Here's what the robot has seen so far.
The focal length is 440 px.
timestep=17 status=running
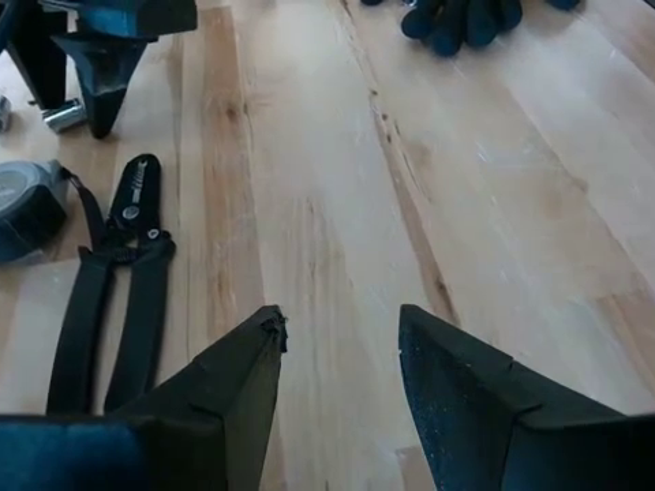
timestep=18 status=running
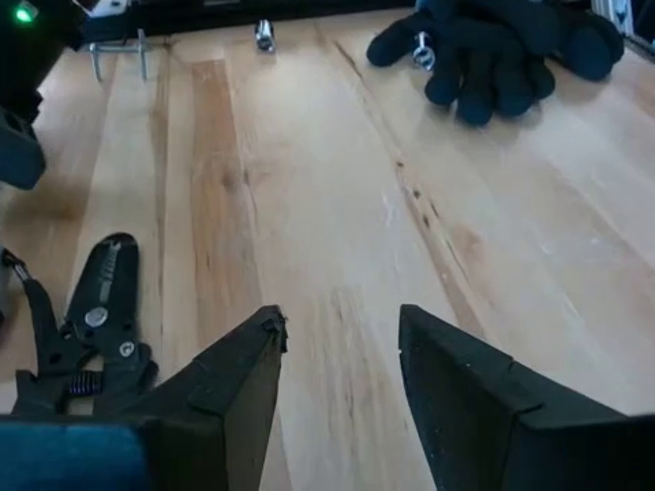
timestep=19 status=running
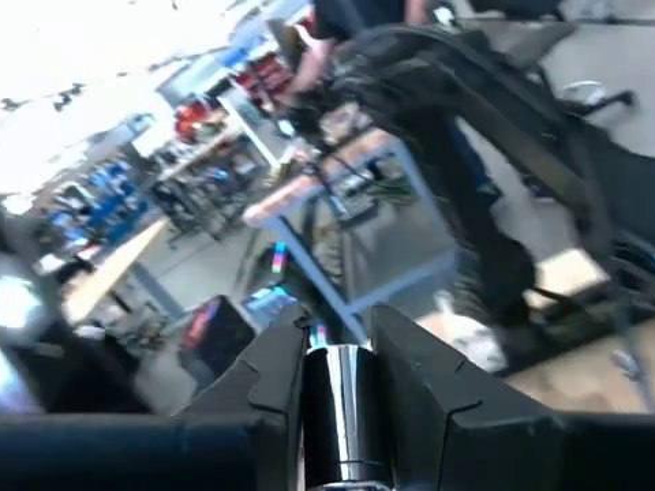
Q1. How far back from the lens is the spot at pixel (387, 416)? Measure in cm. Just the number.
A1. 8.4

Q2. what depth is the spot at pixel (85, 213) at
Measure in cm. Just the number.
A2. 464.1

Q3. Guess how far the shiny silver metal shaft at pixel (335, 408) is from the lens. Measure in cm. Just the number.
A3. 7.5

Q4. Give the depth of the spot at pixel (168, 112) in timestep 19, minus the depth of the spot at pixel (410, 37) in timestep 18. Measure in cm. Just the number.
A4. 475.5

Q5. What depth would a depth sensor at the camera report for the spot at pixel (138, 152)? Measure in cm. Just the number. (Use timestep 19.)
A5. 500.3

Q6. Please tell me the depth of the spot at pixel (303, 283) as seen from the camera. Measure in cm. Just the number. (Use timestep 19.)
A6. 207.9

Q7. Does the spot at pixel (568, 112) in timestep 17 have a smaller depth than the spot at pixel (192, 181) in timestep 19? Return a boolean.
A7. True

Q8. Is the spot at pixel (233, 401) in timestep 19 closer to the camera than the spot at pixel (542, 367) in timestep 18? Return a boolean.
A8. True

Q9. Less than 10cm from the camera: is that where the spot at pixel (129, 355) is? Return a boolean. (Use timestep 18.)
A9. False

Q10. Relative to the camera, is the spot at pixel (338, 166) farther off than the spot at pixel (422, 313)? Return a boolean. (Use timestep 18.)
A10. True

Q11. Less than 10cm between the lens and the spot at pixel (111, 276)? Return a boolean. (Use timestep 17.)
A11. False

